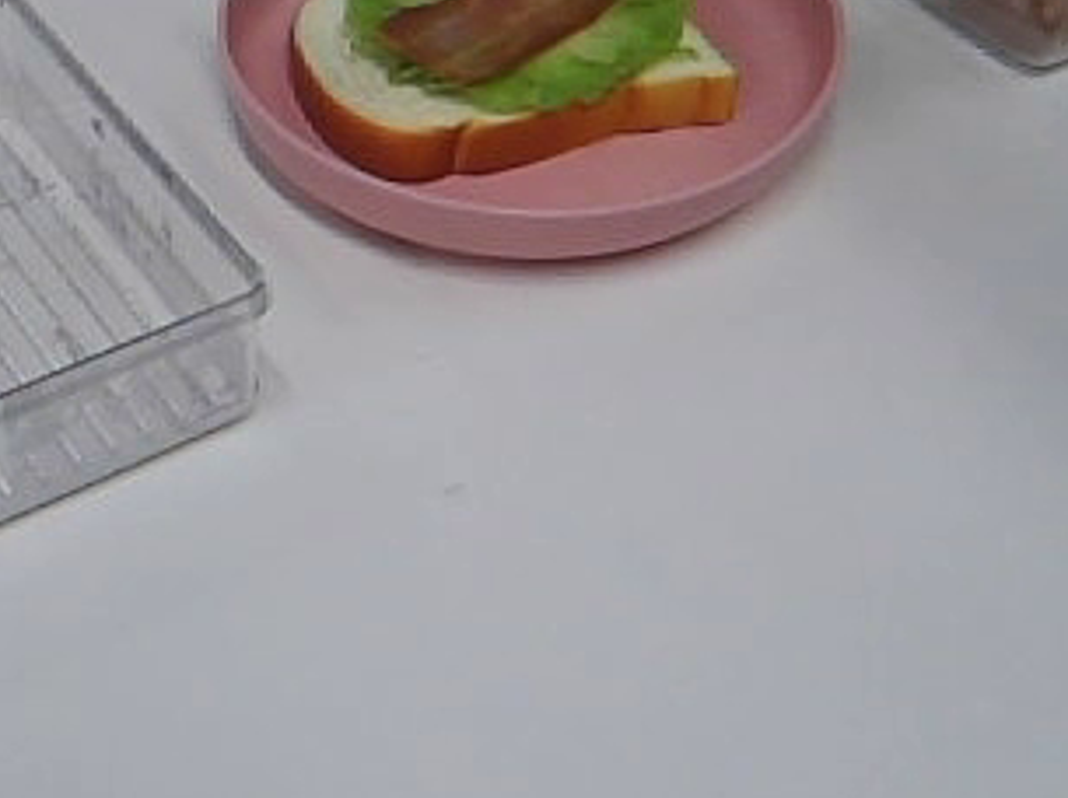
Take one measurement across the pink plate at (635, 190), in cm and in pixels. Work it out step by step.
Actual size ~ 20.5 cm
Opposite edges: (225, 57), (838, 57)
Size in pixels = 838 - 225 = 613 px
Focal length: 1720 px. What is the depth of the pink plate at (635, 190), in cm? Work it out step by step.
Distance = focal length * actual size / size in pixels = 1720 * 20.5 / 613 = 57.5 cm
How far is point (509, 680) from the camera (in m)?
0.44
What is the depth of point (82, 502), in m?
0.49
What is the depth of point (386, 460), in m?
0.49
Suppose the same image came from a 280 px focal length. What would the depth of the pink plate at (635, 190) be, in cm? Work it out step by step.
Distance = focal length * actual size / size in pixels = 280 * 20.5 / 613 = 9.4 cm
